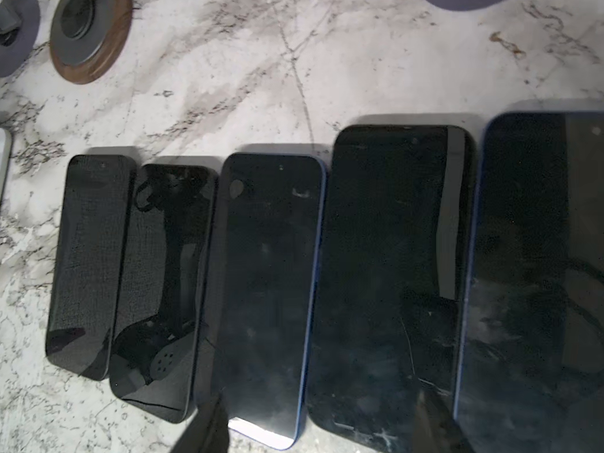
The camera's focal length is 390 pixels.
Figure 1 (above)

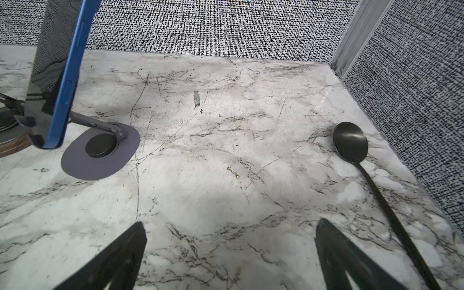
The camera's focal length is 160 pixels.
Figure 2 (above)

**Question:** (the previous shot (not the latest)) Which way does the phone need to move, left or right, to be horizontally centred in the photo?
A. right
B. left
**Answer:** B.

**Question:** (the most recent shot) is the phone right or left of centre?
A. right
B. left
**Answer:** B.

